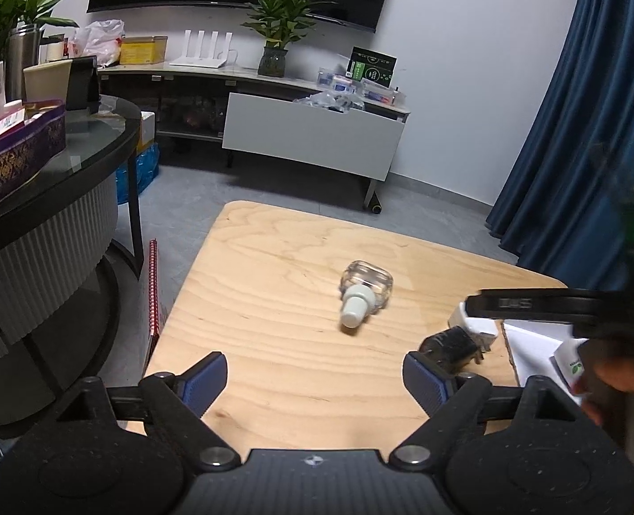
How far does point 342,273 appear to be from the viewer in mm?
339

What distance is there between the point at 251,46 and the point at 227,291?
1396 mm

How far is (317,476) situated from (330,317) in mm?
234

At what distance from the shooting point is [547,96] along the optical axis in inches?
46.38

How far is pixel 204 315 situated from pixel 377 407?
0.152 m

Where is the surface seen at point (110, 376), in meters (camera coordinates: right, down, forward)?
(-0.413, 0.228, 0.535)

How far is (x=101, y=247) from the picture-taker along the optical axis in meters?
0.462

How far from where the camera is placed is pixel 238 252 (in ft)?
1.075

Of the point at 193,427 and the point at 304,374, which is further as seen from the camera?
the point at 304,374

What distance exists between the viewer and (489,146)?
152.6cm

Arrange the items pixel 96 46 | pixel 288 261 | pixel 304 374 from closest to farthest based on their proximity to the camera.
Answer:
1. pixel 304 374
2. pixel 288 261
3. pixel 96 46

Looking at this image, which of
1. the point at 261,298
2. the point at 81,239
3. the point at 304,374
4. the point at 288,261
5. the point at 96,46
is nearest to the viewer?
the point at 304,374

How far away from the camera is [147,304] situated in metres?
0.700

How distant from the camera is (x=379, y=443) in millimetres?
196

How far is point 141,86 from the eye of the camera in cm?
103.7

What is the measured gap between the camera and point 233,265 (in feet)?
1.014

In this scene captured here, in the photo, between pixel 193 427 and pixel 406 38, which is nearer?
pixel 193 427

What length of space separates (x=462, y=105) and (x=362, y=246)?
143.6cm

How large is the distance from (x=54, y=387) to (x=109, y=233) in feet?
0.943

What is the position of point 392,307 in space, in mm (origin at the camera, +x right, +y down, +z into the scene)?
(73, 48, 313)

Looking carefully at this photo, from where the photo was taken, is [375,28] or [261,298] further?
[375,28]

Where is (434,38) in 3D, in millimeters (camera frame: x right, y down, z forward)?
(542, -1034, 1229)

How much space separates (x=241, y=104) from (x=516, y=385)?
107.7cm
